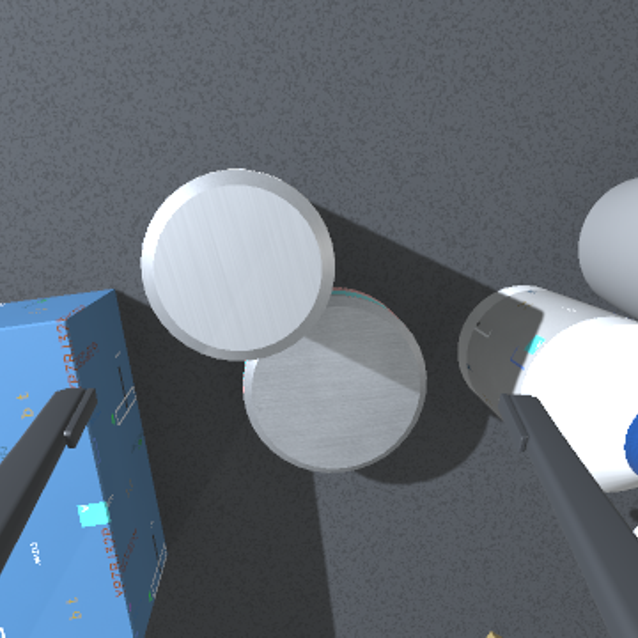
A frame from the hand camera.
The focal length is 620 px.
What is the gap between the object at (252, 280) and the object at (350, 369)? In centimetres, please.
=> 0.8cm
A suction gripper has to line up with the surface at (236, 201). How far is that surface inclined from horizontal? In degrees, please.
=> 0 degrees
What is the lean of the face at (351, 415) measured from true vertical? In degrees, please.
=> 90 degrees
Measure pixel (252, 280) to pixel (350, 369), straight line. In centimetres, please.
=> 12.0cm
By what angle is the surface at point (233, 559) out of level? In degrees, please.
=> 0 degrees
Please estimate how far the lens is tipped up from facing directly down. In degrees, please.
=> 13 degrees
